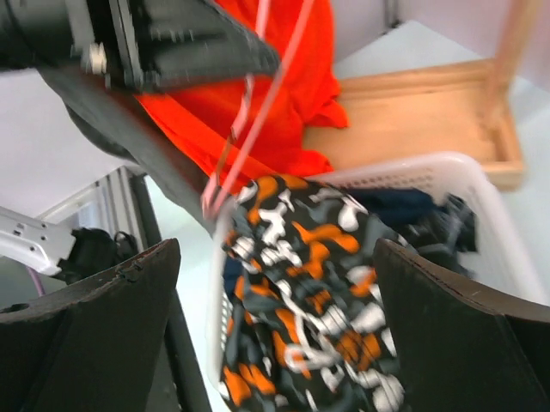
Are the camera and the point at 275,284 more than 7 inches apart?
Yes
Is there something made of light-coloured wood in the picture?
Yes, there is a light wooden object near the top right.
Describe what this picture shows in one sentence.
A gripper's dark jaws are over a white basket holding dark fabric and a camouflage-patterned cloth, with bright orange-red fabric and a wooden tray-like object behind it.
What depth would a depth sensor at the camera report for the spot at 89,35? Reply in plain English.
The spot at 89,35 sits 6.4 inches from the camera.
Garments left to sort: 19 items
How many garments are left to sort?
There are 19 items left to sort.
Is the spot at 474,131 nearer the camera than the spot at 210,122, or is it the reverse? Reply in plain English.
Weighing the spot at 474,131 against the spot at 210,122 for camera distance, the nearer is the spot at 210,122.
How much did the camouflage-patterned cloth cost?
I can't tell its price from the photo.
